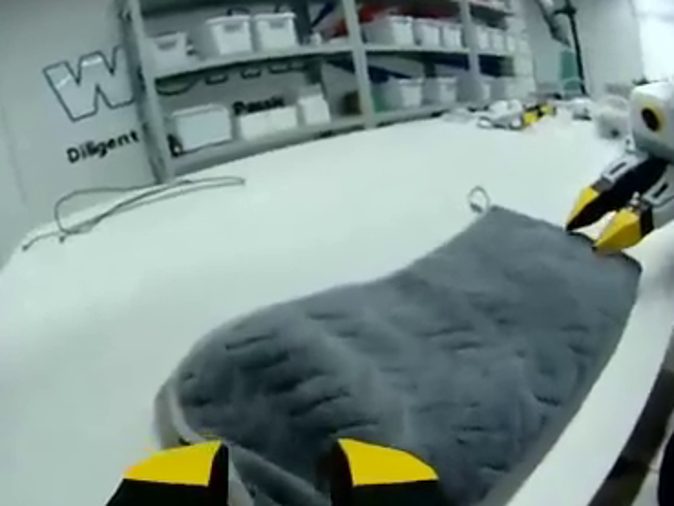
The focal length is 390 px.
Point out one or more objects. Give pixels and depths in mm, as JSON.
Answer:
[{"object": "white table", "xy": [106, 331], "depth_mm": 311}, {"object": "grey towel", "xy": [435, 349], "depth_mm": 207}]

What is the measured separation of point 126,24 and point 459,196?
277.3 centimetres

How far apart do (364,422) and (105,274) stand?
43.4 centimetres

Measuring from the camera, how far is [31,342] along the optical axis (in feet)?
0.982

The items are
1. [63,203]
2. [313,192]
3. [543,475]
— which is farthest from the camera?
[63,203]

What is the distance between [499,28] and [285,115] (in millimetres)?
3287

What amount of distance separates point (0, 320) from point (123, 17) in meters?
2.732

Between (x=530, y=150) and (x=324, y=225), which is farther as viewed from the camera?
(x=530, y=150)

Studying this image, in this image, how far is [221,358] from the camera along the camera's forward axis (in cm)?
19.5

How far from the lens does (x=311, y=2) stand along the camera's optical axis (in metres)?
2.835

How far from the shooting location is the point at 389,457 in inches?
3.71

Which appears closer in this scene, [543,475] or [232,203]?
[543,475]

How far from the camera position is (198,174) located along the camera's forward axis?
1.105 meters

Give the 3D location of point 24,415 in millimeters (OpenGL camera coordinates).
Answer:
(-230, -122, -201)

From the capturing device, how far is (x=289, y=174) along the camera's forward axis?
0.856 m

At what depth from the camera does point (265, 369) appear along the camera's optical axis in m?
0.187

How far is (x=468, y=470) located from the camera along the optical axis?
13.7 cm

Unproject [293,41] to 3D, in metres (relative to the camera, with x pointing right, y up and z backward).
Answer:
(-0.242, 1.402, -2.284)
